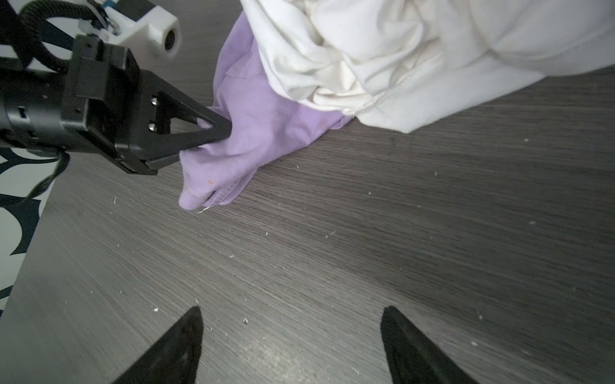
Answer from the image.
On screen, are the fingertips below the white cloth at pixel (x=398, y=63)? yes
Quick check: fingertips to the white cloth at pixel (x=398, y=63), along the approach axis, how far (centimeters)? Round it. approximately 9 cm
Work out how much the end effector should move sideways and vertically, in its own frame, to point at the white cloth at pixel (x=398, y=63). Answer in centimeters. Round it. right: 6 cm, up: 9 cm
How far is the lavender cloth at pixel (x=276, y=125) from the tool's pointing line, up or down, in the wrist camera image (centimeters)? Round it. up: 5 cm
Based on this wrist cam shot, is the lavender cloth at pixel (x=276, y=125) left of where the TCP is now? yes
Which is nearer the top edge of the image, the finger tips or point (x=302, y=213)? point (x=302, y=213)
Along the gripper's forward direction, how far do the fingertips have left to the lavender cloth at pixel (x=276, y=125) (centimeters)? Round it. approximately 12 cm
